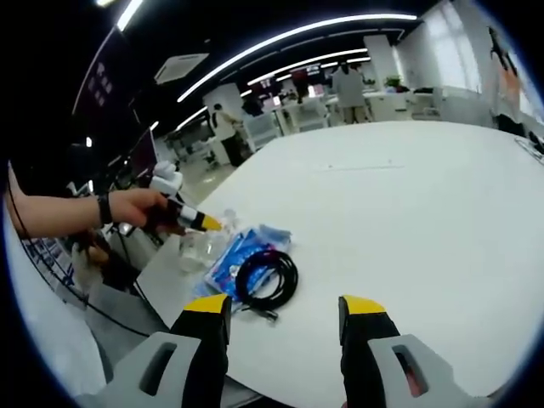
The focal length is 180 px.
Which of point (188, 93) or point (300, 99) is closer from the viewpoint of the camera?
point (300, 99)

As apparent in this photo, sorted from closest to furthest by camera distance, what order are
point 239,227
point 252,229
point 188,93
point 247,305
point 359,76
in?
point 247,305 < point 252,229 < point 239,227 < point 359,76 < point 188,93

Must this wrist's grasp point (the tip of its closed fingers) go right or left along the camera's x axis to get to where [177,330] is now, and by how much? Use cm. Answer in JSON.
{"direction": "left", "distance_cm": 5.9}

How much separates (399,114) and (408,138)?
8.884 feet

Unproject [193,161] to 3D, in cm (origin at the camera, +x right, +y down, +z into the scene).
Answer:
(-229.4, -135.3, 424.1)

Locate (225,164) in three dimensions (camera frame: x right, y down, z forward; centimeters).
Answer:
(-127.6, -111.9, 399.0)

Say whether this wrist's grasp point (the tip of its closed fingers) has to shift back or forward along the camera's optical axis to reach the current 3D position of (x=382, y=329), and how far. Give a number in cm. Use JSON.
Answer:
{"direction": "back", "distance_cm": 6.8}

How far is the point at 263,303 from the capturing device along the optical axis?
9.65 inches

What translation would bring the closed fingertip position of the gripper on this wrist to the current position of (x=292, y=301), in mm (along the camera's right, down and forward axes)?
(8, 81, 123)

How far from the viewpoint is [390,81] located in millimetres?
2319

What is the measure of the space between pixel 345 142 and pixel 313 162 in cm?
22.0

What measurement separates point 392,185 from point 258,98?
365.8cm

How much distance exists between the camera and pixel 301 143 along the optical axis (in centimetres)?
89.5

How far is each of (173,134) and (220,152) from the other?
6.046ft

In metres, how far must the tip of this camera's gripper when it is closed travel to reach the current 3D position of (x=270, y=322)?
0.153

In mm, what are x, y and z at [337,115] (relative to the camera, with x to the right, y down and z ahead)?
(1018, -1740, 2782)

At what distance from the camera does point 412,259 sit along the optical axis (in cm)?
22.0

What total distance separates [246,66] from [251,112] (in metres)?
2.237

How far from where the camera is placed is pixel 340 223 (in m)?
0.349

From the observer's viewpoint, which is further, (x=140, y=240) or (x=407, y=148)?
(x=140, y=240)

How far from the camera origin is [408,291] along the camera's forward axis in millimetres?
188

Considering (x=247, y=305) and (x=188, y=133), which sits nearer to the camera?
(x=247, y=305)

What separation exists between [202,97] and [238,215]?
5.040m

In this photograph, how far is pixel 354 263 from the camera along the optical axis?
0.263m

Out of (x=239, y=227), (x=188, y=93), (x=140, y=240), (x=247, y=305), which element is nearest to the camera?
(x=247, y=305)

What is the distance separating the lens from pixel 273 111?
109.75 inches

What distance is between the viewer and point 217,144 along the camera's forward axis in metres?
3.697
